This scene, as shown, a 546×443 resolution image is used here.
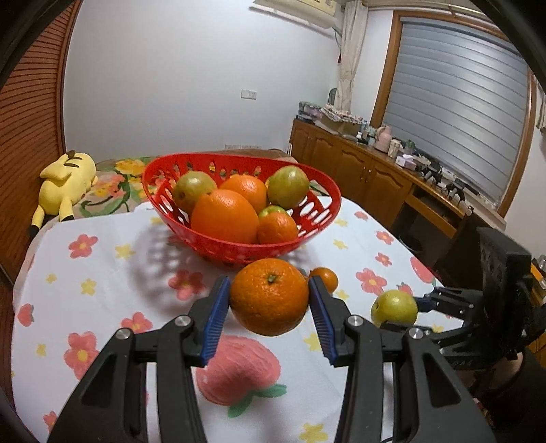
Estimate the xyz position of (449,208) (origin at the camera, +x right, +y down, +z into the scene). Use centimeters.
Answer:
(107.9, -10.8, 91.7)

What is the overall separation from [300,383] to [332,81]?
2.747 m

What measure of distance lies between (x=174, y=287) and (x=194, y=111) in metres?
1.974

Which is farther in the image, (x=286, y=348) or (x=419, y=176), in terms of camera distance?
(x=419, y=176)

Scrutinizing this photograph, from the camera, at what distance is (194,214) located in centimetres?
21.5

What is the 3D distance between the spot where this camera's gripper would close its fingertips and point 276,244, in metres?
0.048

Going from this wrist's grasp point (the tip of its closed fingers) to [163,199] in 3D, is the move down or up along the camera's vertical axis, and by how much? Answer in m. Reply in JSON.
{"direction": "up", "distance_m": 0.071}

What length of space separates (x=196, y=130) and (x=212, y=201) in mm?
1965

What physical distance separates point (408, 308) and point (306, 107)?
227.8 centimetres

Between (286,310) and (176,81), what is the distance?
6.778 feet

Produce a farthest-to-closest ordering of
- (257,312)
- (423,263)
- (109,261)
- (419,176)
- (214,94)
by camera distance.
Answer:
(214,94), (423,263), (419,176), (109,261), (257,312)

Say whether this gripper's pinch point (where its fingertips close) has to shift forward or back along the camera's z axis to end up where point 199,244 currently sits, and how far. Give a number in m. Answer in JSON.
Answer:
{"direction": "forward", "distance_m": 0.050}

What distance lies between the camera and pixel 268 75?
1731mm

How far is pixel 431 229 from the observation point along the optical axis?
1.313 meters

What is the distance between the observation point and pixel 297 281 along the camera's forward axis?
0.357 ft

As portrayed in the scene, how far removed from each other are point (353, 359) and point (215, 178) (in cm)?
32.8

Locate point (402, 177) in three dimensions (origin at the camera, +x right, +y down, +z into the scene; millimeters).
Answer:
(898, -333, 1198)

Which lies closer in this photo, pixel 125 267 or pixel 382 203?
pixel 125 267

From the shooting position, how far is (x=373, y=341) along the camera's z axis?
63mm

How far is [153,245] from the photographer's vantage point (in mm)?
256

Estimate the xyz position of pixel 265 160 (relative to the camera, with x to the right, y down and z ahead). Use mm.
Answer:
(-9, -113, 351)

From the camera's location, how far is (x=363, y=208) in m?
1.564

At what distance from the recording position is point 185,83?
146.8cm

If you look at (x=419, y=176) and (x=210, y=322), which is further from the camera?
(x=419, y=176)

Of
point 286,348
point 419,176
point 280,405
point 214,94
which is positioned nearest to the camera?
point 280,405

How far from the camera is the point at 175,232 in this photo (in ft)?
0.607

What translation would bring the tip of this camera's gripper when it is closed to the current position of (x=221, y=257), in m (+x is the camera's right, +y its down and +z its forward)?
(-0.047, -0.005, 0.067)
